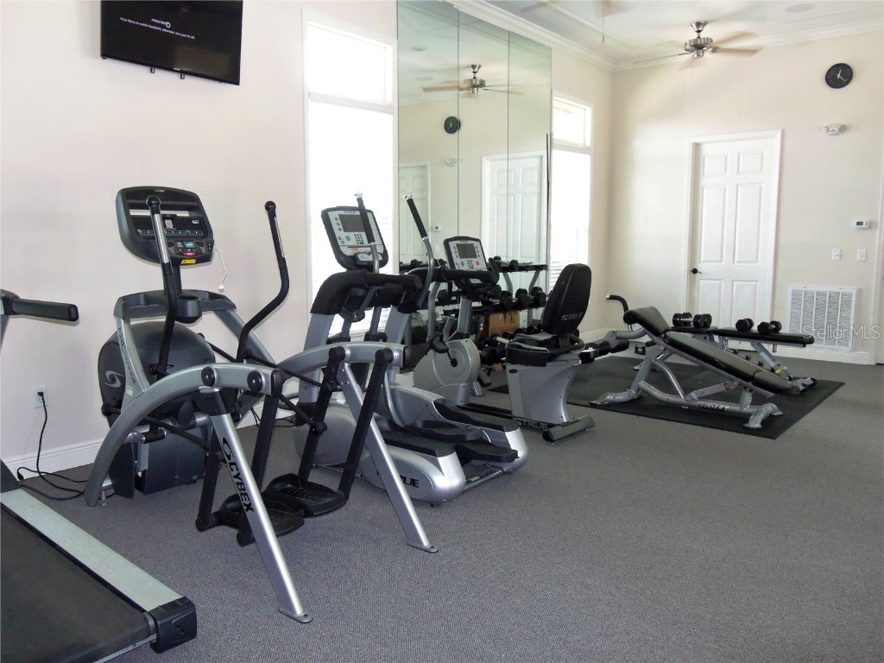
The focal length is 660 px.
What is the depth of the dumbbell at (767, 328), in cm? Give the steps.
Opposite edges: (757, 329), (781, 325)
Physical size ≈ 23.3 cm
Size in pixels = √((781 − 757)² + (329 − 325)²) = 24 px
Depth = focal length × physical size ÷ size in pixels = 660 × 23.3 ÷ 24 = 640.8 cm
